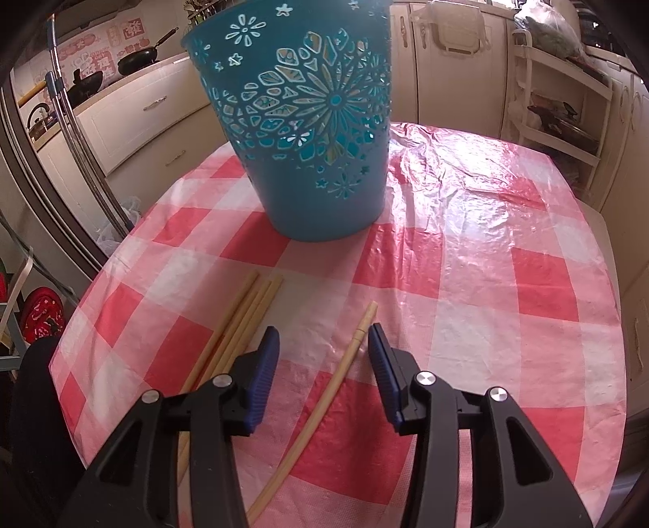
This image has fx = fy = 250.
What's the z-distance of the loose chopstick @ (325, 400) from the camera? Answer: Approx. 11.0 cm
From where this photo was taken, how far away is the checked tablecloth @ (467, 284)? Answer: Approx. 13.6 cm
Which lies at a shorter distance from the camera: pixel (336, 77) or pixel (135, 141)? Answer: Pixel (336, 77)
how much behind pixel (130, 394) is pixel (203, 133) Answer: Approx. 102.9 cm
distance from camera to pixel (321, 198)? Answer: Approx. 14.7 cm
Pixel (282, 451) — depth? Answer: Approx. 9.6 cm
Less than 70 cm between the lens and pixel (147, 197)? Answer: No
